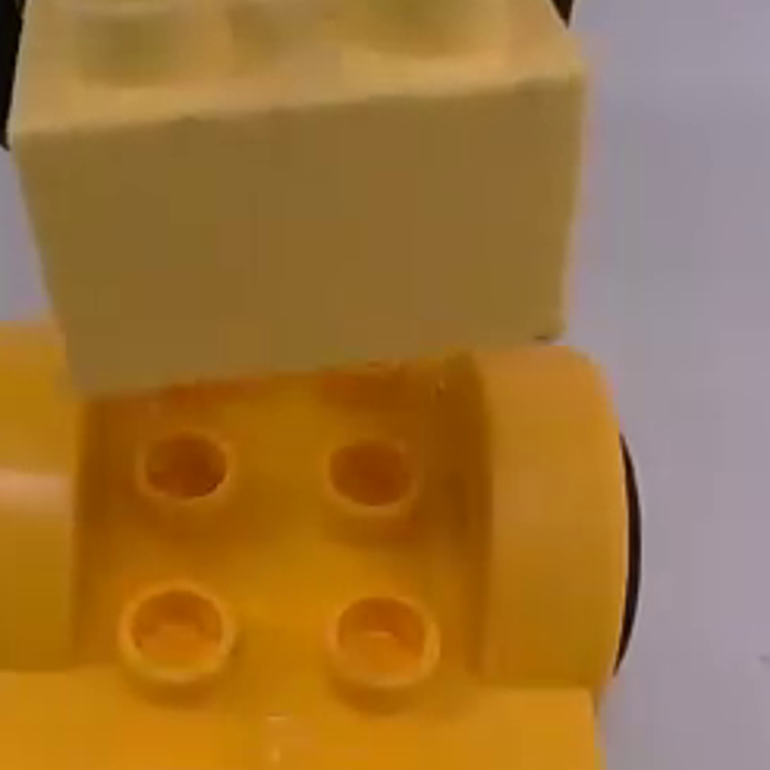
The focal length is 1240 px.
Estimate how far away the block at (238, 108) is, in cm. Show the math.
Physical span ≈ 3.3 cm
Edge pixels: (9, 135), (584, 69)
Span in pixels = √((584 - 9)² + (135 - 69)²) = 579 px
Distance = focal length · physical span / span in pixels = 1240 · 3.3 / 579 = 7.1 cm
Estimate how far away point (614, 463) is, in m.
0.10
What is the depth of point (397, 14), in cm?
7.0
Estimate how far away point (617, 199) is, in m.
0.17
